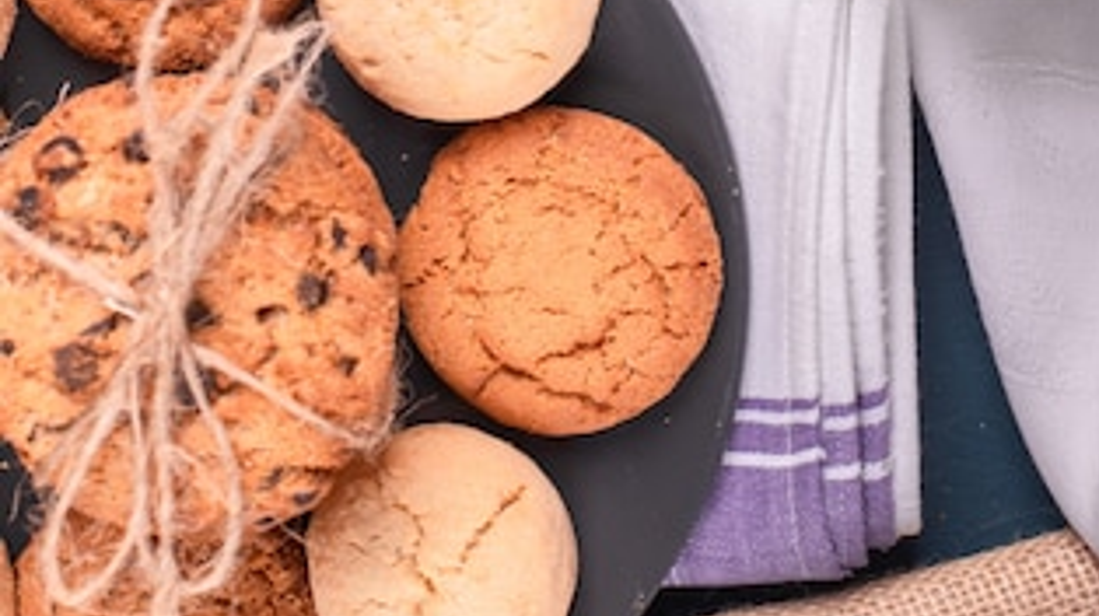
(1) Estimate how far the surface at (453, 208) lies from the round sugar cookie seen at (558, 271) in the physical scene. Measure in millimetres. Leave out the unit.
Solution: 23
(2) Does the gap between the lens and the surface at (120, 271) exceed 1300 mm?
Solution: No
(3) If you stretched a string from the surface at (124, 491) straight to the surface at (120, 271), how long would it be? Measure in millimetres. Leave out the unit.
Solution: 39
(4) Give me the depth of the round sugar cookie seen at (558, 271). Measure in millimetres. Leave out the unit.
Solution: 689
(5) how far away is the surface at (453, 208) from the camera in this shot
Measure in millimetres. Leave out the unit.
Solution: 693
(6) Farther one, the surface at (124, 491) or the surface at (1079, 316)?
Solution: surface at (1079, 316)
